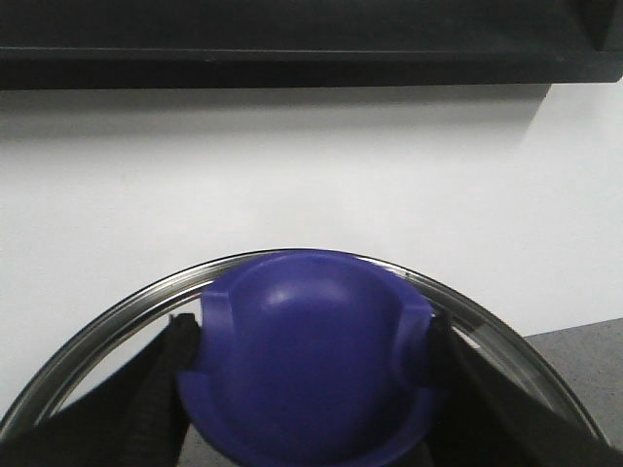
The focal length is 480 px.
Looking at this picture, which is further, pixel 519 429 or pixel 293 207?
pixel 293 207

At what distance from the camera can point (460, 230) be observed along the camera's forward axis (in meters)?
0.468

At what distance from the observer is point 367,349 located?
0.118m

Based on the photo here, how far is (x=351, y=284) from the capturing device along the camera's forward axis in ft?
0.417

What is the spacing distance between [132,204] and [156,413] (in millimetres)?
294

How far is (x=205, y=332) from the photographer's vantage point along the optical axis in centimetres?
11.0

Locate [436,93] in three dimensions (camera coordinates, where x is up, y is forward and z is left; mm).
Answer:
(102, 407, -105)

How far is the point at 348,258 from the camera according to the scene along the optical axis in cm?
12.9

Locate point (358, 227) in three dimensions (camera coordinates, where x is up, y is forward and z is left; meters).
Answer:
(-0.012, 0.434, -0.042)

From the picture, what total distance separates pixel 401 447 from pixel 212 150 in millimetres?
307

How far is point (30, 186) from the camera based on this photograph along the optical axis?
337 mm

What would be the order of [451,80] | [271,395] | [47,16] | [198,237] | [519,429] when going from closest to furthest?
[519,429]
[271,395]
[47,16]
[451,80]
[198,237]

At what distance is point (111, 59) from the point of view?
260 millimetres

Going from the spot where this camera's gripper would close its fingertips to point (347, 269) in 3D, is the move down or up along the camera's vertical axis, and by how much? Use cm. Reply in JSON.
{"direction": "up", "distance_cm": 1.8}

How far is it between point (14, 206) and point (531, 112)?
1.415ft

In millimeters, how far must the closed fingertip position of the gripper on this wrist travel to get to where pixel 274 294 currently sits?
18

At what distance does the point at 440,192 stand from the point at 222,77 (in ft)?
0.795

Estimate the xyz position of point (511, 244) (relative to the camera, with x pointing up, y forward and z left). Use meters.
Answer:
(-0.031, 0.494, -0.204)

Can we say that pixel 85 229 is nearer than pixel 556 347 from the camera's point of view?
Yes

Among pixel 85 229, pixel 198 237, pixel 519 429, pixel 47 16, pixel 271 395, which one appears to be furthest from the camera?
pixel 198 237

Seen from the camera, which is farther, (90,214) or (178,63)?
(90,214)

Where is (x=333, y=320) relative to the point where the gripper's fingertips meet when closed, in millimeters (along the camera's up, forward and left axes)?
(5, 8, -6)

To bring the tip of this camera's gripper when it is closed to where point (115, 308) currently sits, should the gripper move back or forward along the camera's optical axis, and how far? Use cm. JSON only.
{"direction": "forward", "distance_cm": 5.1}

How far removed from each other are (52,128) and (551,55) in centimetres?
35.4

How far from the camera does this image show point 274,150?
1.254 ft

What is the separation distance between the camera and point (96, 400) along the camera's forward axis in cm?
7.9

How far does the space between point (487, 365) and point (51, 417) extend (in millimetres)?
76
